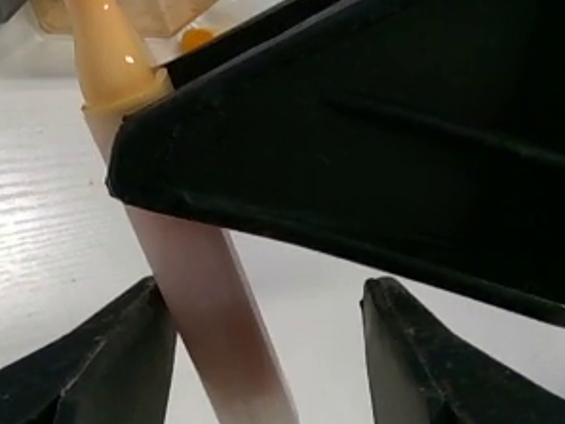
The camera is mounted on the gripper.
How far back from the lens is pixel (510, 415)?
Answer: 77 millimeters
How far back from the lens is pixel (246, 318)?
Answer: 132 millimeters
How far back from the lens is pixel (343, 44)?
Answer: 109 millimeters
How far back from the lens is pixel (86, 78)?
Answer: 117 millimeters
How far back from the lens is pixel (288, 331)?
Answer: 338 millimeters
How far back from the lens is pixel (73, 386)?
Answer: 90 millimeters
